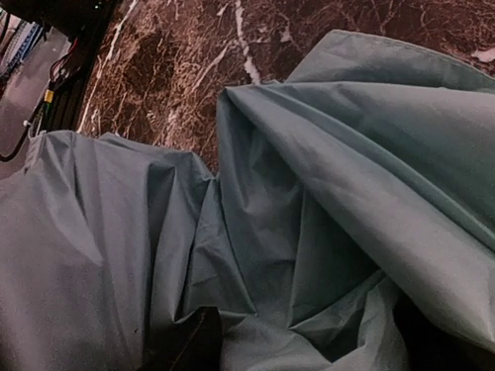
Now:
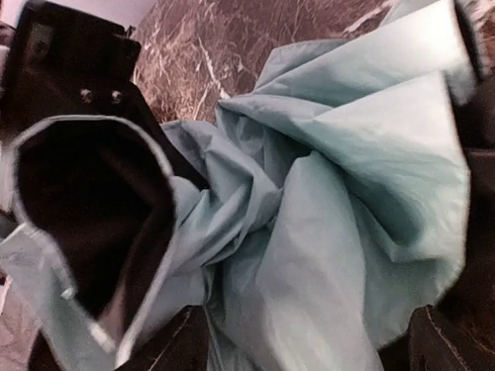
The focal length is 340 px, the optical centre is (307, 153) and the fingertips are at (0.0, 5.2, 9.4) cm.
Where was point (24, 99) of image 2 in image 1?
out of view
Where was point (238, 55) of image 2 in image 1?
[285, 17]
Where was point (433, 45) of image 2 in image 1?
out of view
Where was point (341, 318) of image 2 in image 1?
out of view
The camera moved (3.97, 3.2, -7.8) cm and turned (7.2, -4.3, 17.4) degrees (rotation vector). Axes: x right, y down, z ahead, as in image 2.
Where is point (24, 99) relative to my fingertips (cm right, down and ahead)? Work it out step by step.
Match in image 1: out of view, so can't triangulate
Estimated depth ≈ 10.0 cm
Right of the camera ≈ -11.1 cm
Down from the camera ≈ -2.1 cm
Offset = (right, down, depth) - fingertips = (-11.1, -2.1, 10.0) - (0.0, 5.2, 9.4) = (-11.1, -7.3, 0.6) cm
Between the fingers? no
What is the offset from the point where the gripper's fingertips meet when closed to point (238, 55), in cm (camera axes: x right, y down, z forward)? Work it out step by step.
Match in image 1: (285, 17)
Lens distortion: small
Corrected for the turn = (285, 17) rotated by (-7.2, 4.3, -17.4) degrees = (279, 73)
Disparity in x = 279 - 238 = 41 px
Pixels from centre = 279 - 307 = -28 px
Depth = (focal length * move right - pixels from centre * move ahead) / disparity = (340 * 3.97 - (-28) * (-7.8)) / 41 = (1349.8 - 218.4) / 41 = 1131.4 / 41 = 27.6 cm
Right of the camera ≈ -5.9 cm
Down from the camera ≈ -8.3 cm
Offset = (right, down, depth) - fingertips = (-5.9, -8.3, 27.6) - (0.0, 5.2, 9.4) = (-5.9, -13.5, 18.2) cm
Between the fingers? no
